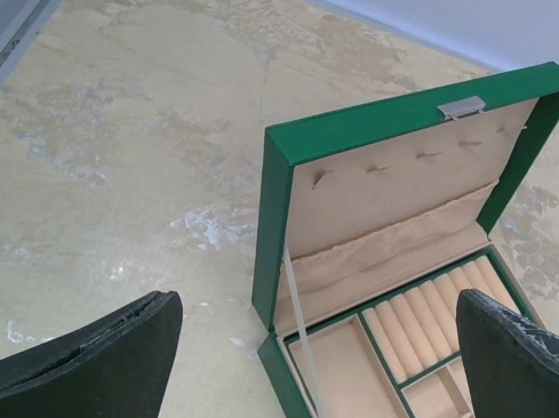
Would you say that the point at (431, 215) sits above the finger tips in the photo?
yes
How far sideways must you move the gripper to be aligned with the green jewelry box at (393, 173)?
right by 4.2 cm
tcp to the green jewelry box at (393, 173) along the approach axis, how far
15.9 cm
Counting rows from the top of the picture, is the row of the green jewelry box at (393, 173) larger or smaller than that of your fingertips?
smaller
